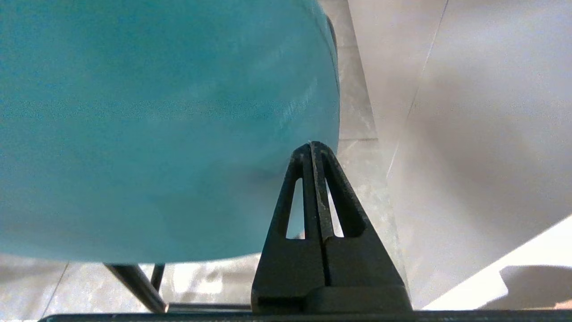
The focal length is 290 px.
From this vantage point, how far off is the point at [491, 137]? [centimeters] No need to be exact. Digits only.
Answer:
31
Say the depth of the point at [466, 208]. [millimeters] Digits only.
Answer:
380
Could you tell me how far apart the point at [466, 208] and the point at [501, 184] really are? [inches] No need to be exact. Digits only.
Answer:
4
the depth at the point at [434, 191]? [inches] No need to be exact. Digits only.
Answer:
19
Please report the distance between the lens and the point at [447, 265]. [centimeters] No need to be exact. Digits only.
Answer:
45
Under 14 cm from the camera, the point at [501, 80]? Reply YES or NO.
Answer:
NO
